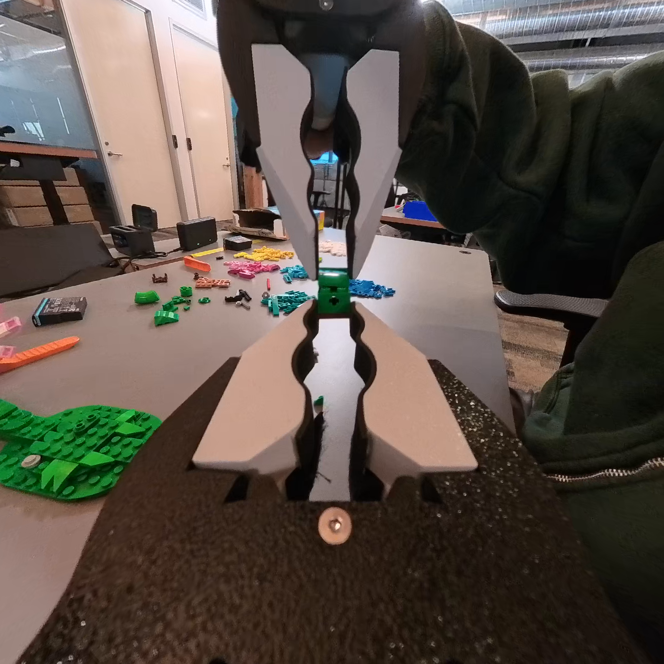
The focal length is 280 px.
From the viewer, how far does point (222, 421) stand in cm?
7.3

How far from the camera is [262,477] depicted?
60 millimetres

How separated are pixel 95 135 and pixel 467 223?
4.46 m

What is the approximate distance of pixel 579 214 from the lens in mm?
245

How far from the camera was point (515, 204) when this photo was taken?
250 millimetres

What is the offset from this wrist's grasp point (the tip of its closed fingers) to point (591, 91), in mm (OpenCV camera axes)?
(208, -177, 71)

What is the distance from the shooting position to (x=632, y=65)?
0.22m

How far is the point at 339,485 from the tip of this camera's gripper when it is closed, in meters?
0.11

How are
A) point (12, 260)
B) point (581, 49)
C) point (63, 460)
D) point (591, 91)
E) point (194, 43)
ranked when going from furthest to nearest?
point (581, 49) → point (194, 43) → point (12, 260) → point (591, 91) → point (63, 460)

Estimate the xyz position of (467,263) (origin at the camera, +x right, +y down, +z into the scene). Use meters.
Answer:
(0.346, -0.176, 0.714)

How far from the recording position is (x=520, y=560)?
0.150 feet

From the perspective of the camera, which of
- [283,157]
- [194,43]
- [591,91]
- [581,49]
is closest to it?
[283,157]

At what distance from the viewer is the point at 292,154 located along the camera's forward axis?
0.13 metres

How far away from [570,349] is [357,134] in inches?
21.37

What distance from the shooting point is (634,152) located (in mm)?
218

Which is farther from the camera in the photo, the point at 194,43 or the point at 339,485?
the point at 194,43

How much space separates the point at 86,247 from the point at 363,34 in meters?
0.60

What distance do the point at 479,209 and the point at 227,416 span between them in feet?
0.94

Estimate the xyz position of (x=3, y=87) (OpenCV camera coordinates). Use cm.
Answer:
(-294.8, -219.4, 250.1)

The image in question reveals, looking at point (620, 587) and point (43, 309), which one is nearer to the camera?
point (620, 587)

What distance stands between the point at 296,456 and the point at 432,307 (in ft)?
1.34

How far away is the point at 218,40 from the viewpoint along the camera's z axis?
0.12 m

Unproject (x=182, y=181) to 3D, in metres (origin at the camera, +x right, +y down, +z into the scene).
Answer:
(-2.221, -2.226, 4.127)

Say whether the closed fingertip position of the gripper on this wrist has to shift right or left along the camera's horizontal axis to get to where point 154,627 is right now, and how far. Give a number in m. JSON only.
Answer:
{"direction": "left", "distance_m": 0.025}

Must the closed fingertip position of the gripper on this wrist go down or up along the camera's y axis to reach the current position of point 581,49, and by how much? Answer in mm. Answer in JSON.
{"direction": "up", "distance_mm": 4278}

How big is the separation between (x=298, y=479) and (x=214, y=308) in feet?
0.91

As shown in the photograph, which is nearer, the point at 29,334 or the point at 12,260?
the point at 29,334
